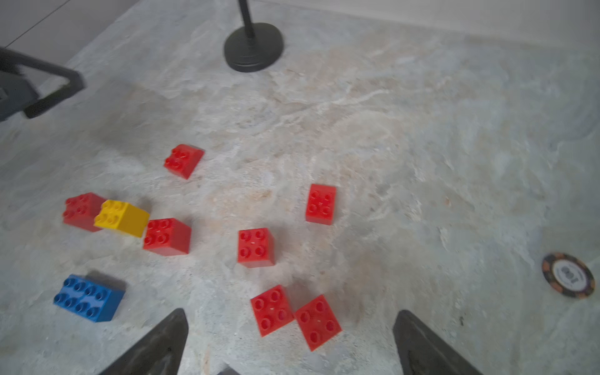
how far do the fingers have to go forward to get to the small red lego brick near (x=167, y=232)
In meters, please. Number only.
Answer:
0.13
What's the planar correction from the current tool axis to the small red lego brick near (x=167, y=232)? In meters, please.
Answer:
0.14 to the left, 0.05 down
